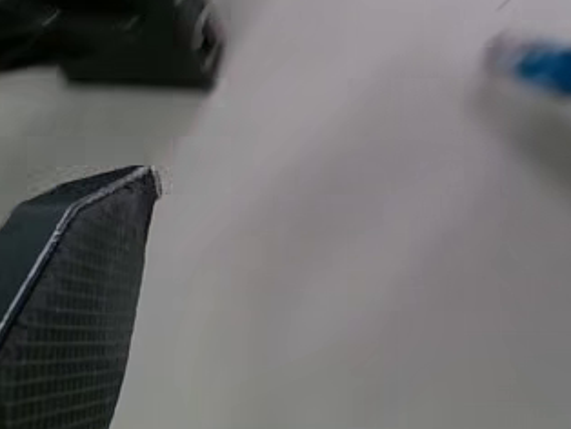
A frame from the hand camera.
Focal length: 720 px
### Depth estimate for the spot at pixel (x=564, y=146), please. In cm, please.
Roughly 16.6cm

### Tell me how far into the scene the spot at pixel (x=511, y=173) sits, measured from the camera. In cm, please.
Roughly 16.7cm

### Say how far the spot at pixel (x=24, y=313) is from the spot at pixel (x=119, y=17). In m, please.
Roughly 0.131m

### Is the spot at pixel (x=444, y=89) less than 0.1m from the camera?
Nope

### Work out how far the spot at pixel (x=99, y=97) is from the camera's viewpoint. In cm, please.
Roughly 21.5cm

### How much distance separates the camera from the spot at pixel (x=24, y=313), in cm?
Roughly 6.6cm

